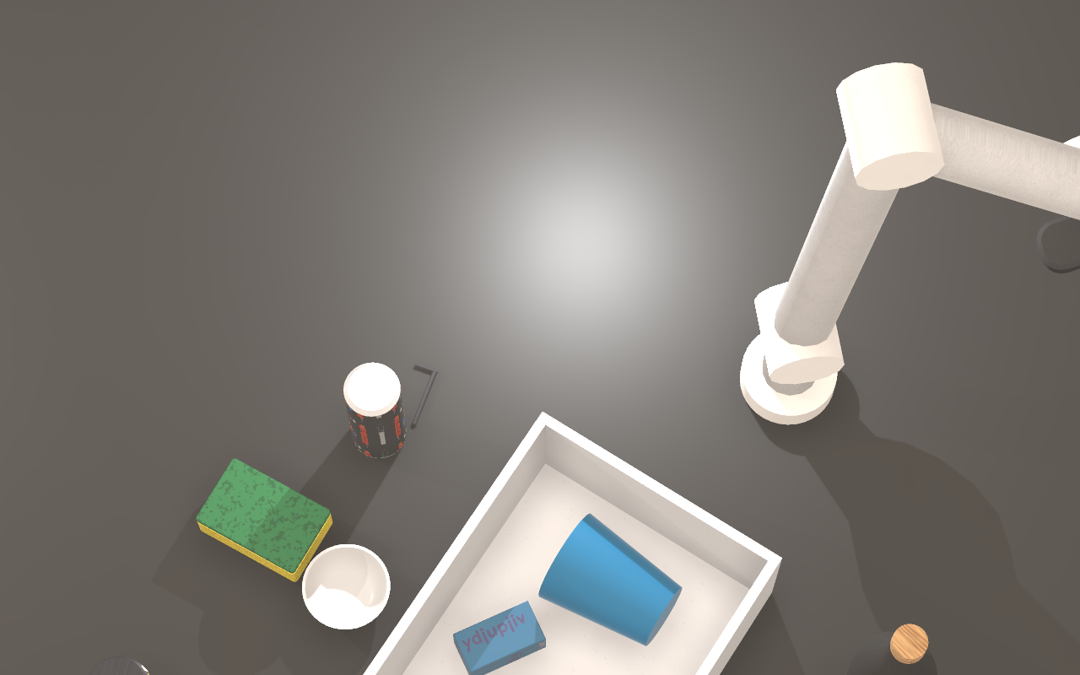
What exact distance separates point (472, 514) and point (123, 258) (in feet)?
1.44

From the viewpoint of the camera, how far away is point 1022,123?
2.79m

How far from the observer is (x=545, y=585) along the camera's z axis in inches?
100.38

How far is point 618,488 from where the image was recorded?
8.489 ft

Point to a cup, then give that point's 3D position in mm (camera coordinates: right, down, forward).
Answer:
[609, 583], at (64, 226, 2534)

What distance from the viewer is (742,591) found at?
8.587ft

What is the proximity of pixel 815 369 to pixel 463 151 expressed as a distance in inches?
18.01

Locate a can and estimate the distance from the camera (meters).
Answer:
(375, 410), 2.542 meters

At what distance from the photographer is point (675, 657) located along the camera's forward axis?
259.5cm

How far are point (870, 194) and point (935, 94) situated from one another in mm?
625

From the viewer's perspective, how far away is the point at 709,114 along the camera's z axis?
279.5 cm

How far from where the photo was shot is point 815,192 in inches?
108.83

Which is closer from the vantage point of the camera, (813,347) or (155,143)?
(813,347)

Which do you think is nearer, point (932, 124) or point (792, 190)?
point (932, 124)

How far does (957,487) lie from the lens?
265.6 centimetres

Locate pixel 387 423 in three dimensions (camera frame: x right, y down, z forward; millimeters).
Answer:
(-143, 81, 2576)

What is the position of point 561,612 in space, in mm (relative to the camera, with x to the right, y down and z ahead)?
(20, 261, 2610)

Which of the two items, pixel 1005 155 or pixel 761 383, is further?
pixel 761 383

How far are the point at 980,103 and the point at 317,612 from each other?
0.85 m
